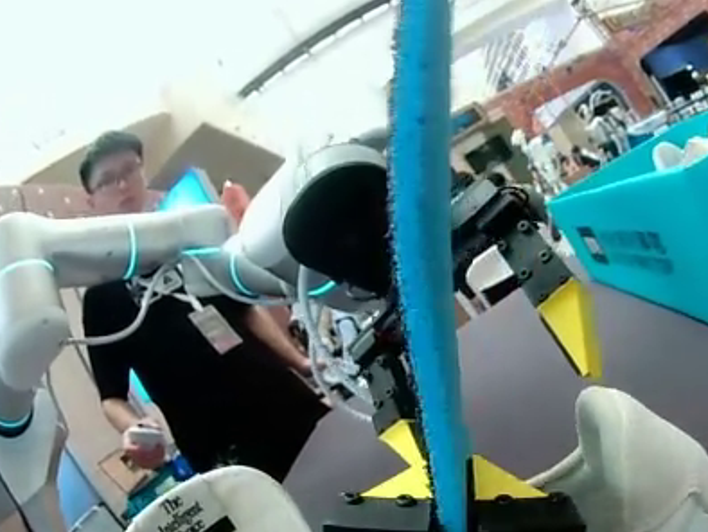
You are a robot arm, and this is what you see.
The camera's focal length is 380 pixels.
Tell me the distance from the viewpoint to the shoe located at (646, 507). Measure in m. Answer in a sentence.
From the lens, the shoe located at (646, 507) is about 0.062 m away.
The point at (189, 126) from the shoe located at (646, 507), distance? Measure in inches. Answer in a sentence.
The distance of the point at (189, 126) from the shoe located at (646, 507) is about 256.8 in.
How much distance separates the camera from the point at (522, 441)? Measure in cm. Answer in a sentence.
The distance from the camera to the point at (522, 441) is 27.7 cm.
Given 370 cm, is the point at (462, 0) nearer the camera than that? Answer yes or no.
no
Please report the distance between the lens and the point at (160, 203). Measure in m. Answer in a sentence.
The point at (160, 203) sits 1.516 m from the camera.
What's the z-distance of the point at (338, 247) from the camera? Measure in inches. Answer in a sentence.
From the viewpoint of this photo, the point at (338, 247) is 7.9 in away.
